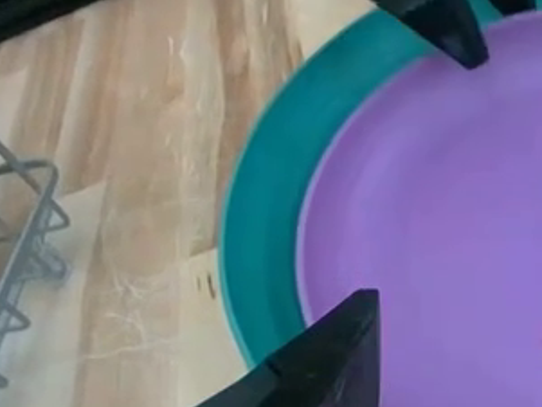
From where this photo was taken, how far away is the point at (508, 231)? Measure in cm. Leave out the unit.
21.3

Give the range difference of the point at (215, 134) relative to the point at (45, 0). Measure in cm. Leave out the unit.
-18.1

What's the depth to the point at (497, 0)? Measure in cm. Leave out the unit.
26.1

